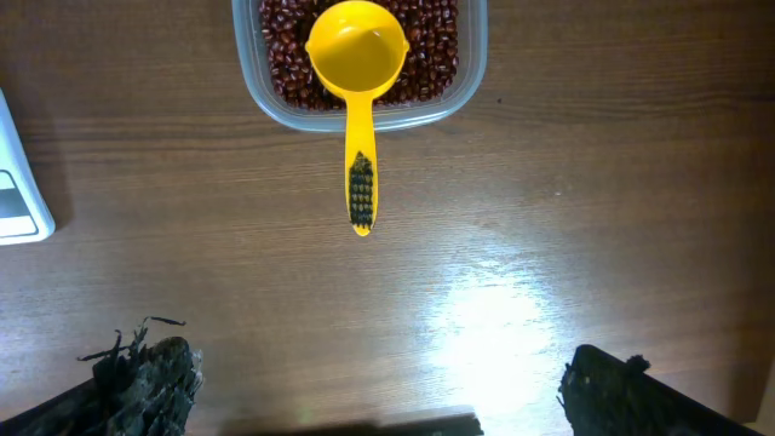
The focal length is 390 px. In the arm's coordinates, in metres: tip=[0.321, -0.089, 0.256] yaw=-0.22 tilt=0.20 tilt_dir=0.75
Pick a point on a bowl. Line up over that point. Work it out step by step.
Bowl: at (413, 114)
Spot straight below the gripper: (355, 204)
Error right in the picture: about 0.041 m
Error up in the picture: about 0.057 m
Picture right, in the arm's axes = (cos(yaw), sin(yaw)) = (cos(-0.22), sin(-0.22)) = (0.976, -0.218)
Picture up, in the arm's axes = (-sin(yaw), cos(yaw)) = (0.218, 0.976)
Move = error right * picture right + error up * picture up = 0.041 * (0.976, -0.218) + 0.057 * (0.218, 0.976) = (0.052, 0.047) m
Goal = tip + move = (0.321, -0.089) + (0.052, 0.047) = (0.373, -0.042) m
Length of the move = sqrt(0.052^2 + 0.047^2) = 0.070 m
Lined up already (within 0.02 m)? 0.070 >= 0.02, so no
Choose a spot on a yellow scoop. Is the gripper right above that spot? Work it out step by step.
Yellow scoop: at (356, 44)
Spot straight below the gripper: (355, 204)
Error right in the picture: about 0.004 m
Error up in the picture: about 0.105 m
Picture right, in the arm's axes = (cos(yaw), sin(yaw)) = (cos(-0.22), sin(-0.22)) = (0.976, -0.218)
Picture up, in the arm's axes = (-sin(yaw), cos(yaw)) = (0.218, 0.976)
Move = error right * picture right + error up * picture up = 0.004 * (0.976, -0.218) + 0.105 * (0.218, 0.976) = (0.027, 0.102) m
Goal = tip + move = (0.321, -0.089) + (0.027, 0.102) = (0.348, 0.013) m
Length of the move = sqrt(0.027^2 + 0.102^2) = 0.106 m
Lined up (within 0.02 m)? 0.106 >= 0.02, so no
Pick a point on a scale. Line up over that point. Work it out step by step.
Scale: at (28, 225)
Spot straight below the gripper: (355, 204)
Error right in the picture: about -0.265 m
Error up in the picture: about -0.030 m
Picture right, in the arm's axes = (cos(yaw), sin(yaw)) = (cos(-0.22), sin(-0.22)) = (0.976, -0.218)
Picture up, in the arm's axes = (-sin(yaw), cos(yaw)) = (0.218, 0.976)
Move = error right * picture right + error up * picture up = -0.265 * (0.976, -0.218) + (-0.030) * (0.218, 0.976) = (-0.265, 0.028) m
Goal = tip + move = (0.321, -0.089) + (-0.265, 0.028) = (0.056, -0.061) m
Length of the move = sqrt((-0.265)^2 + 0.028^2) = 0.266 m
Lined up already (within 0.02 m)? 0.266 >= 0.02, so no
